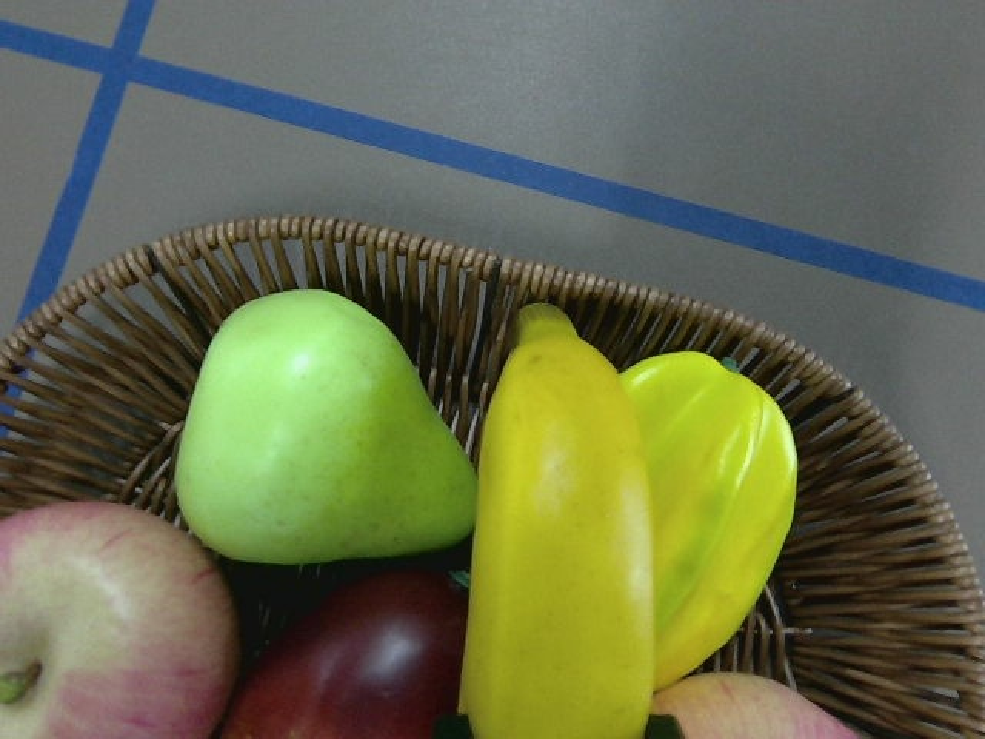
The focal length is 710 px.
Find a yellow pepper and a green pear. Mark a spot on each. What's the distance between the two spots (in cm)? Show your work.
Yellow pepper: at (716, 431), depth ~ 17.4 cm
Green pear: at (319, 454), depth ~ 17.7 cm
Gap in the image plane ~ 9.8 cm
Depth gap = 17.7 - 17.4 = 0.3 cm
Straight-line distance = sqrt(gap in the image plane**2 + depth gap**2) = sqrt(9.8**2 + 0.3**2) = 9.8 cm
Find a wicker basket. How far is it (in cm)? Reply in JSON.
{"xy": [867, 619], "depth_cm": 21.4}
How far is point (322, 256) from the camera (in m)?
0.218
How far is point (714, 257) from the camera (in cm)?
24.7
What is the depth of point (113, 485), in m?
0.234
